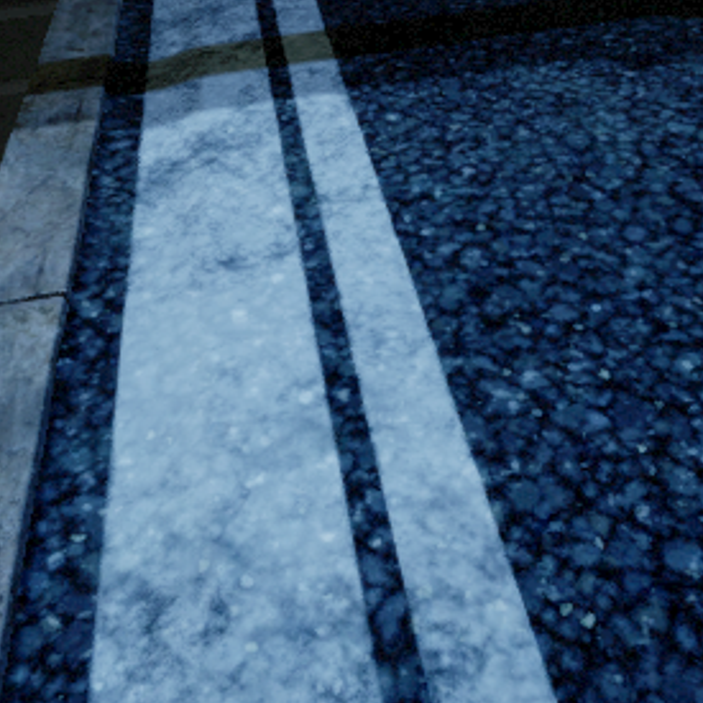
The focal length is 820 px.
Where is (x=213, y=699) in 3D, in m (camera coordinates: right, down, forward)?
(-0.21, 0.52, 1.32)

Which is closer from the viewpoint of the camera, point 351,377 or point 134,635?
point 134,635

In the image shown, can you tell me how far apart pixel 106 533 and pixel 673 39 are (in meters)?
2.51

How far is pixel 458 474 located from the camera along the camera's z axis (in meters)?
1.56

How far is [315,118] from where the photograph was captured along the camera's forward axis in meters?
2.61

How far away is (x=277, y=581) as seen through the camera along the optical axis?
1.44m

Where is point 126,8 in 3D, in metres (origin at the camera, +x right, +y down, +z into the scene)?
(-0.99, -1.52, 3.51)

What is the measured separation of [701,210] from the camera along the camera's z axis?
2078 mm

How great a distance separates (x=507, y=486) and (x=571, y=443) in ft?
0.54

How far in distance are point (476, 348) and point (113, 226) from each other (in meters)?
1.13

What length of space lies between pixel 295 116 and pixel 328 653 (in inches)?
70.8

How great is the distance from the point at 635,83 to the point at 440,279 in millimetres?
1203

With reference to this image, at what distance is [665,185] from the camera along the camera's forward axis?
217cm

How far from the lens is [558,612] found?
1.35 m

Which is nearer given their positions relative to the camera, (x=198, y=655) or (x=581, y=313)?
(x=198, y=655)

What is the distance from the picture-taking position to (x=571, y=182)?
7.29 feet

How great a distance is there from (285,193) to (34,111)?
1063mm

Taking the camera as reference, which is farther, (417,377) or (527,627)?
(417,377)

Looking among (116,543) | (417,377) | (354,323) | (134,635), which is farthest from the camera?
(354,323)

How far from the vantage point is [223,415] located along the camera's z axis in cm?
172

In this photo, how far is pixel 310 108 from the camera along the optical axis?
8.73ft

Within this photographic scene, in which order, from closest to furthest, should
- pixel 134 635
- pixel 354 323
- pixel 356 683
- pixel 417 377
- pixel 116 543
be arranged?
1. pixel 356 683
2. pixel 134 635
3. pixel 116 543
4. pixel 417 377
5. pixel 354 323

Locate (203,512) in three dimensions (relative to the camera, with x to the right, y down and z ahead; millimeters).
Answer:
(-270, 289, 1561)
